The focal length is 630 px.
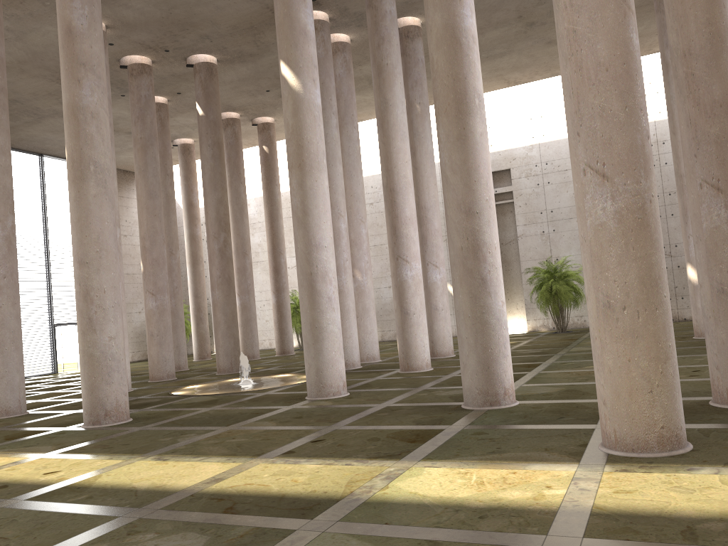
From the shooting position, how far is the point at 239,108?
86.5 feet

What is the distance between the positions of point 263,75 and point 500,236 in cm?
1268

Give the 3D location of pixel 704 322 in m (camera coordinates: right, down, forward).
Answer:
(4.48, 0.65, 8.29)

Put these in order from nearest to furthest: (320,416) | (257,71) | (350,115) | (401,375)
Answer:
(320,416) < (401,375) < (350,115) < (257,71)

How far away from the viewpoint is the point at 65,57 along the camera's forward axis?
11.7 metres

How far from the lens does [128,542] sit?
497cm

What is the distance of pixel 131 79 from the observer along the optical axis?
20.5m

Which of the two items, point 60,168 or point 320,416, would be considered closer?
point 320,416

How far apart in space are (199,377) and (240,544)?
15.8m

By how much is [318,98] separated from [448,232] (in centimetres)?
466

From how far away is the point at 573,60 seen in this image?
6.49m

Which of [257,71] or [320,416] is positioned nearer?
[320,416]

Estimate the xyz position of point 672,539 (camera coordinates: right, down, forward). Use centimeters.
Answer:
(199, 172, 406)

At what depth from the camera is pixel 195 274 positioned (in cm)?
2959

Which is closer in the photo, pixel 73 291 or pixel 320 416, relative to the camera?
pixel 320 416

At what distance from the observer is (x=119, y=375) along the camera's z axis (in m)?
11.6

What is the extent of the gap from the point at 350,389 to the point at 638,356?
26.0 ft

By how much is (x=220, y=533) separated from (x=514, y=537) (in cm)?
228

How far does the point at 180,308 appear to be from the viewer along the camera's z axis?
78.6 feet

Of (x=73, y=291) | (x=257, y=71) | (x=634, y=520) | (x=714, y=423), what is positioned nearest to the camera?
(x=634, y=520)

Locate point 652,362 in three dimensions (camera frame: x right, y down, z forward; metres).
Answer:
(2.80, 0.86, 6.11)

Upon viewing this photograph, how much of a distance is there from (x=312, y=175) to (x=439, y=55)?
3742 millimetres

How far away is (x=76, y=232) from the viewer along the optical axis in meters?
11.6
